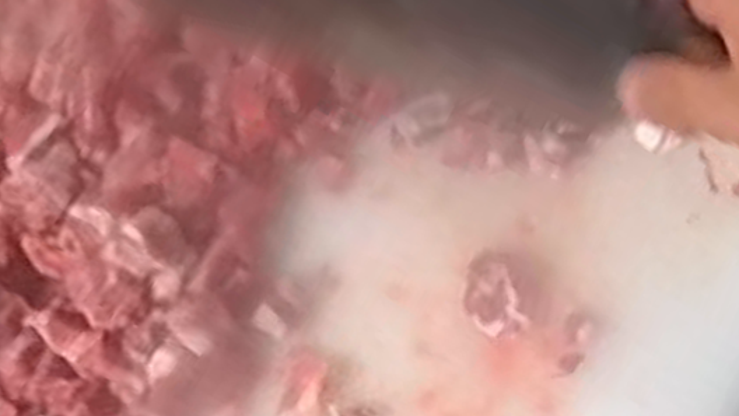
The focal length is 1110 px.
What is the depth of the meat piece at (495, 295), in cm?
62.0
